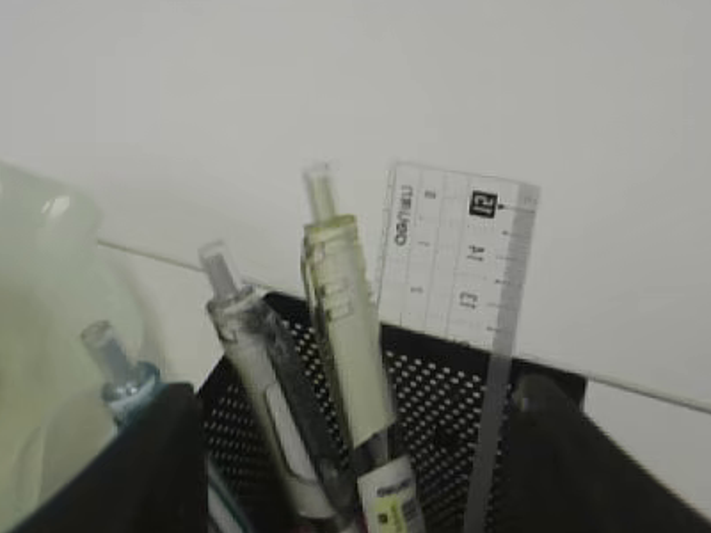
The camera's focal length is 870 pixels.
Operator: Estimate how far from the lens the surface at <610, 162> is. [mm] A rough figure will do. Return JSON.
Robot: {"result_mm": 388}
Operator: Tell me how far it is between the surface at <249, 166> and the surface at <612, 125>. [mm] A rough figure will do. Return JSON.
Robot: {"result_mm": 171}
Operator: please estimate depth for the surface at <612, 468>
[mm] A rough figure will do. Return JSON.
Robot: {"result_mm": 93}
Operator: How far is the surface at <212, 391> from where the picture was taken? [mm] A rough figure will do. Return JSON.
Robot: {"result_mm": 181}
